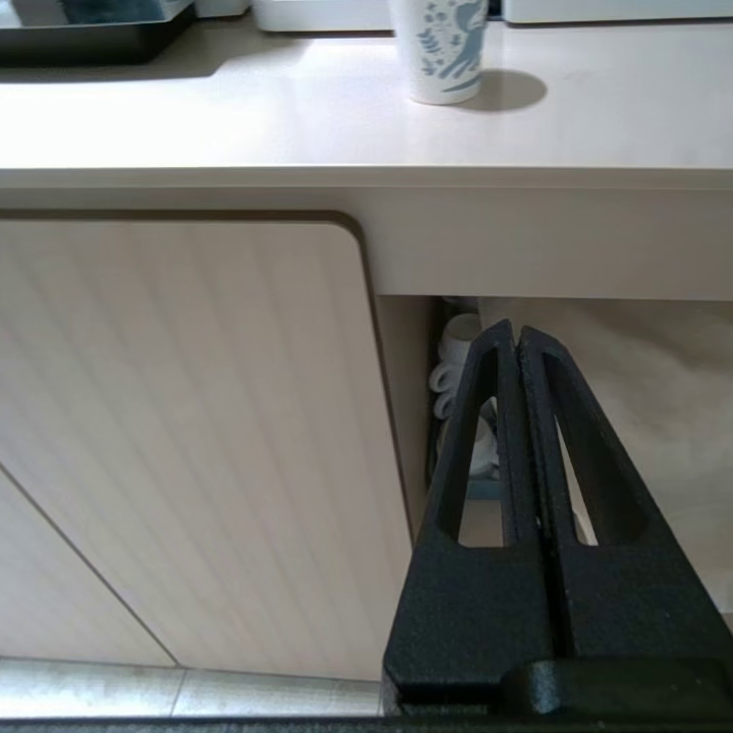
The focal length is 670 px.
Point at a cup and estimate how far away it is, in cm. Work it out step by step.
Position in the image: (446, 32)
Endpoints: (398, 52), (481, 52)
Size in pixels = 481 - 398 = 83 px
True size ≈ 5.5 cm
Depth = focal length · true size / size in pixels = 670 · 5.5 / 83 = 44.4 cm
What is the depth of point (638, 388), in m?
0.718
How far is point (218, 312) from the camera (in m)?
0.492
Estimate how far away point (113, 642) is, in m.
0.999
